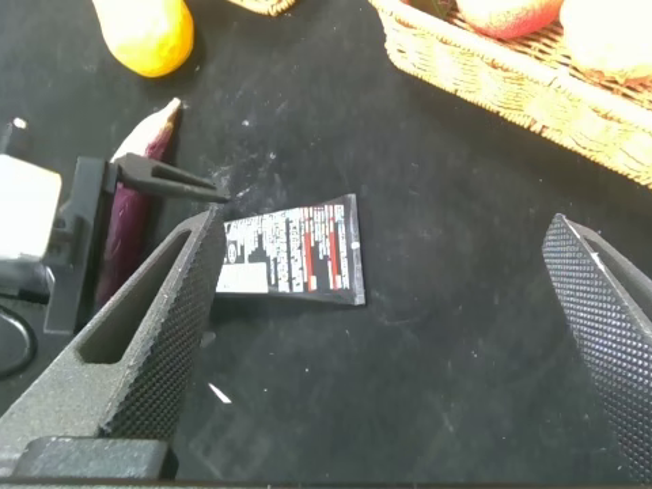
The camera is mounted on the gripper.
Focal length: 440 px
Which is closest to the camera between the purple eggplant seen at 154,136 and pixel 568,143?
Pixel 568,143.
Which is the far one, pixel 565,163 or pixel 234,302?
Pixel 234,302.
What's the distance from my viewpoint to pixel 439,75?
~28.9 cm.
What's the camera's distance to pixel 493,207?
~27.6 cm.
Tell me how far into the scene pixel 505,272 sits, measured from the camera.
~26.6 cm.
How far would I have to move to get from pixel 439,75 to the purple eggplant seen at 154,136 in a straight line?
~22.5 cm.
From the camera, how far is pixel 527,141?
~27.6 cm.
